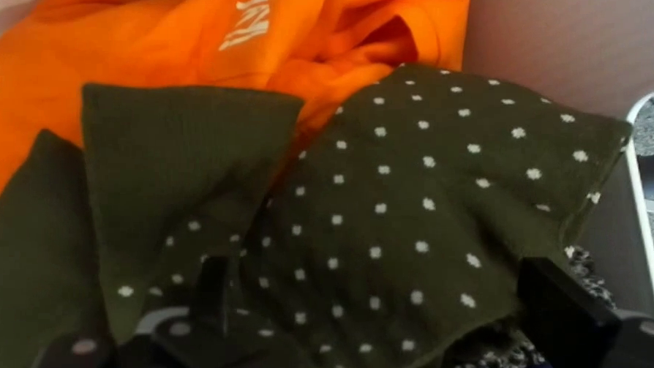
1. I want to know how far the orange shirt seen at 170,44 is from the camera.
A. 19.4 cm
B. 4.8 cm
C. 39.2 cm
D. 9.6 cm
A. 19.4 cm
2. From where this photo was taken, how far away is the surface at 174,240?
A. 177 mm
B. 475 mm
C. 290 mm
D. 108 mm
A. 177 mm
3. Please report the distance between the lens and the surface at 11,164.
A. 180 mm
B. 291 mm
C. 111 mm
A. 180 mm
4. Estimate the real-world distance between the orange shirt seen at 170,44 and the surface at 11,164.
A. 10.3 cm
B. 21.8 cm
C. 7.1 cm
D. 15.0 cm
C. 7.1 cm
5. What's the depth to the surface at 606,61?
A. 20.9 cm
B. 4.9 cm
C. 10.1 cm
A. 20.9 cm
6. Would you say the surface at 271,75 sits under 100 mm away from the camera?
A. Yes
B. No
B. No
